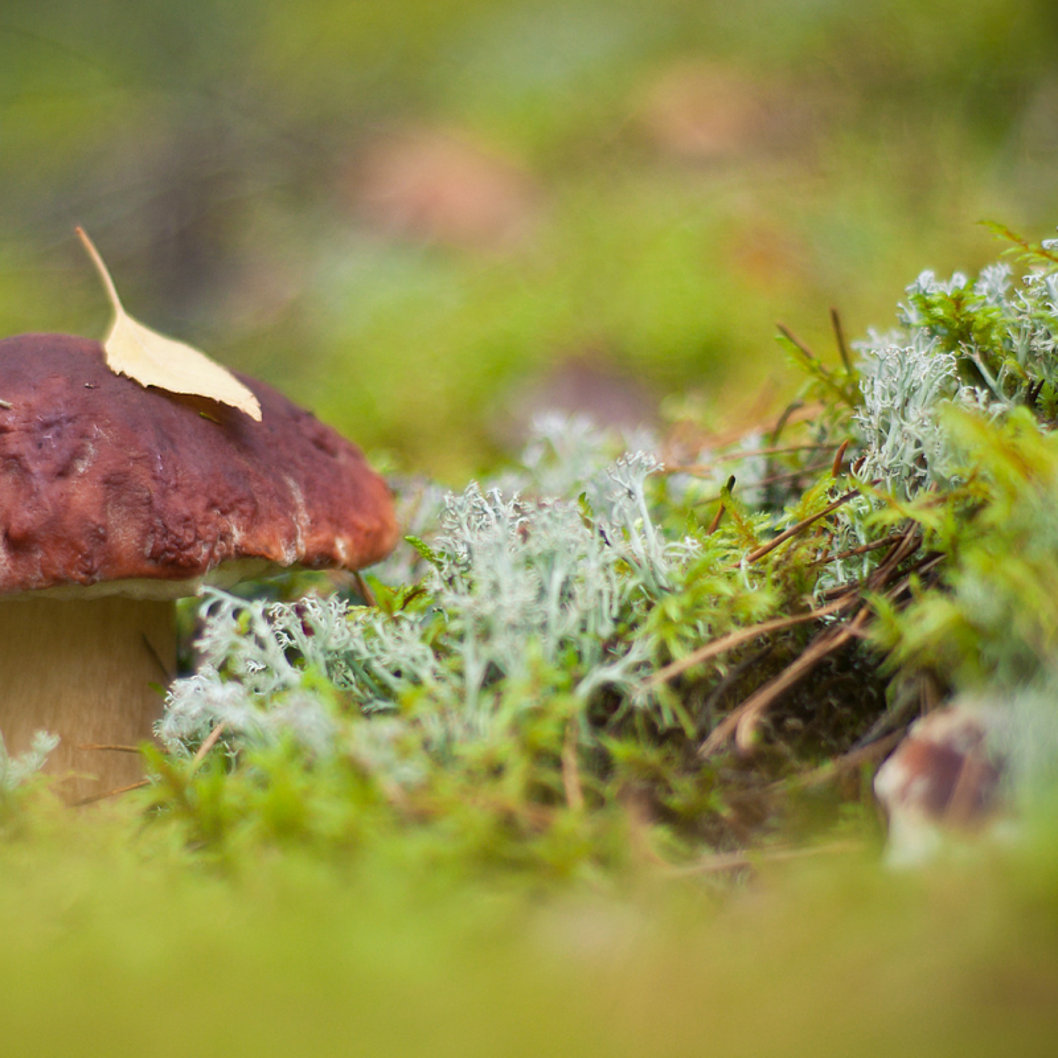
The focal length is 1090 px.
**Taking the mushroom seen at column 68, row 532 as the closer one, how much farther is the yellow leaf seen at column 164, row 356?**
Roughly 0.028 m farther from the camera.

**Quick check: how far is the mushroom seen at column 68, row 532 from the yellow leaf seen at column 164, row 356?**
My estimate is 0.044 m.

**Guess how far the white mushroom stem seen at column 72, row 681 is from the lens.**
The camera is 0.209 m from the white mushroom stem seen at column 72, row 681.

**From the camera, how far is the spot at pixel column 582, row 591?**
The depth is 0.162 m.

